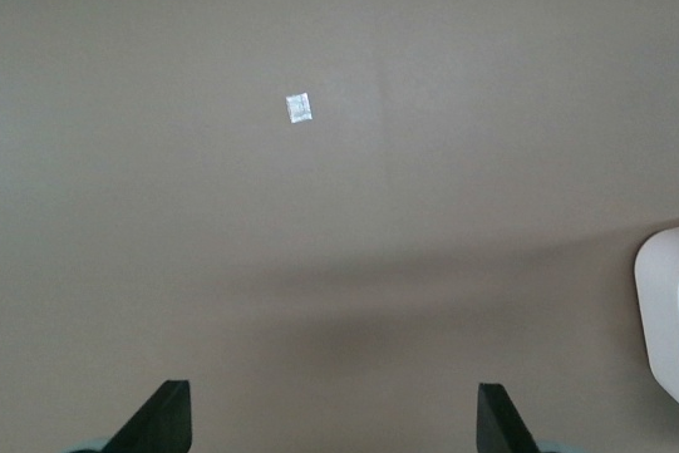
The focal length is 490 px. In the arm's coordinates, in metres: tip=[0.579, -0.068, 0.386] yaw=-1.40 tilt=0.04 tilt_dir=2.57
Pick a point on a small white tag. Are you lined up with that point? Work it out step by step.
Small white tag: at (300, 111)
Spot straight below the gripper: (367, 225)
Gap right in the picture ≈ -0.070 m
Gap up in the picture ≈ 0.128 m
Picture right, in the arm's axes = (cos(yaw), sin(yaw)) = (cos(-1.40), sin(-1.40)) = (0.170, -0.985)
Picture up, in the arm's axes = (-sin(yaw), cos(yaw)) = (0.985, 0.170)
Move = gap right × picture right + gap up × picture up = -0.070 × (0.170, -0.985) + 0.128 × (0.985, 0.170) = (0.114, 0.091) m
New position = tip + move = (0.579, -0.068) + (0.114, 0.091) = (0.693, 0.023) m
Length of the move = √(0.114² + 0.091²) = 0.146 m
Lined up (within 0.02 m)? 0.146 ≥ 0.02, so no
